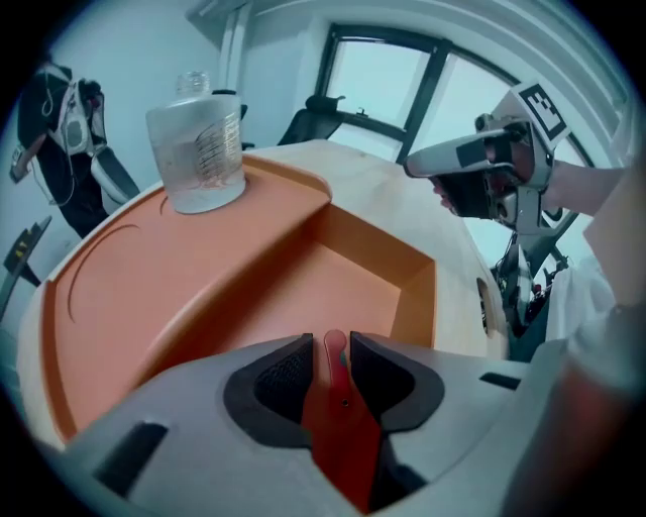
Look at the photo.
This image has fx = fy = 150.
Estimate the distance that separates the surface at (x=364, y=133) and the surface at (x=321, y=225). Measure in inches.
Around 57.3 inches, point to point.

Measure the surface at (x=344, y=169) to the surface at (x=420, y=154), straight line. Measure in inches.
My estimate is 14.5 inches.

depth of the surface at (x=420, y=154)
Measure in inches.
Somewhere near 3.7 inches.

